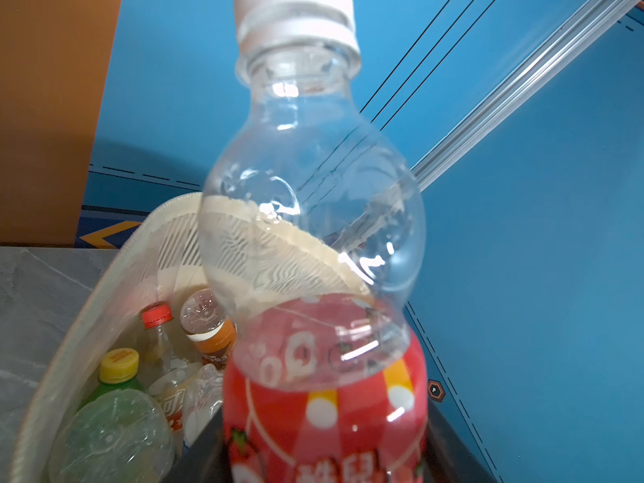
Question: Depth estimate for pixel (535, 30), please.
[1] 22.6 cm
[2] 45.0 cm
Answer: 2

Question: I want to know how far pixel (182, 245) is from the camera.
[1] 46.8 cm
[2] 27.7 cm
Answer: 2

Question: Looking at this photo, is pixel (523, 215) or pixel (195, 67) farther from where the picture was taken?
[1] pixel (523, 215)
[2] pixel (195, 67)
Answer: 1

Question: Is pixel (545, 341) in excess of 100 cm from the lens?
[1] No
[2] Yes
Answer: 1

